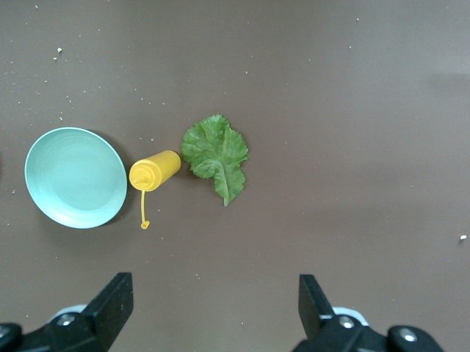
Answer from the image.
Prompt: Does the yellow sauce bottle at (150, 171) fall inside a 20 inches radius around the gripper's fingertips?
Response: Yes.

Prompt: As seen in this image, should the gripper go up or down to move toward the lettuce leaf at (214, 149)?
Response: up

Prompt: Tell me: which way should the gripper move sideways to line up with the lettuce leaf at (214, 149), left or right?
Response: left

